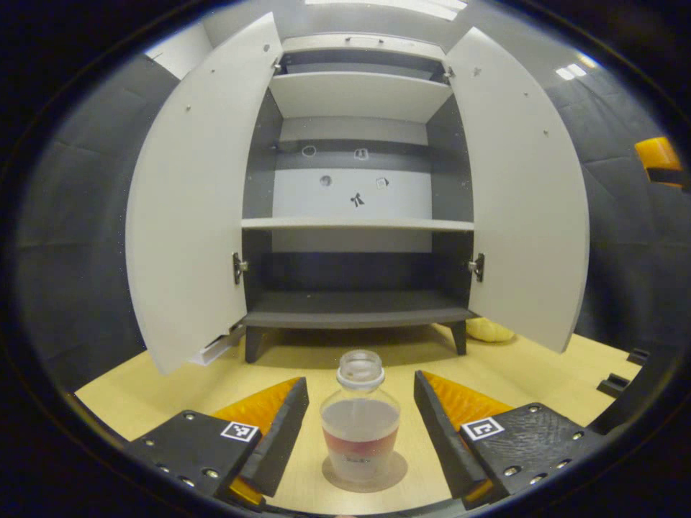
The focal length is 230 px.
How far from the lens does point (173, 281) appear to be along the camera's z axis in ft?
0.71

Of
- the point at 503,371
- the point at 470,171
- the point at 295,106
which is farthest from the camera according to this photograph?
the point at 295,106

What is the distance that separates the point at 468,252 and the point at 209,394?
0.60 meters

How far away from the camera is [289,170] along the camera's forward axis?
2.162ft

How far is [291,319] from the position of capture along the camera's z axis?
0.40m

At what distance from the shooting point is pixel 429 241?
0.64 m

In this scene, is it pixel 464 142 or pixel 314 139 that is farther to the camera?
pixel 314 139

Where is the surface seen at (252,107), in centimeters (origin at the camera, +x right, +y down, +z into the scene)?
(-21.7, -39.4, 38.5)

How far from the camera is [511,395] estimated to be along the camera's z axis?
25.8 cm

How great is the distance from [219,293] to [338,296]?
296 mm

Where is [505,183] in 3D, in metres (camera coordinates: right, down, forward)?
(0.272, -0.150, 0.304)

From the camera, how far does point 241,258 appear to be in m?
0.41

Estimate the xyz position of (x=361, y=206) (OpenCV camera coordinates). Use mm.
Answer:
(48, -181, 683)

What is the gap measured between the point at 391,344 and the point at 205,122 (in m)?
0.64

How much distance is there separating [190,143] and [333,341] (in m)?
0.56

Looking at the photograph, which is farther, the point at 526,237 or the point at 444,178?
the point at 444,178

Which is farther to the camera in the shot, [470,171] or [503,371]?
[470,171]

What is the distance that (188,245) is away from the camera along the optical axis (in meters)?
0.25

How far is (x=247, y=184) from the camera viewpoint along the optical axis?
0.44 metres

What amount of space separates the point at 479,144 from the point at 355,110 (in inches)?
17.50

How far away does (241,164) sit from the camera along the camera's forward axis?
1.315ft

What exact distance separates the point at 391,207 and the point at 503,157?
16.34 inches

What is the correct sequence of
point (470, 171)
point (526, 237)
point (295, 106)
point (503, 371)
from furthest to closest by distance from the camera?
point (295, 106)
point (470, 171)
point (503, 371)
point (526, 237)
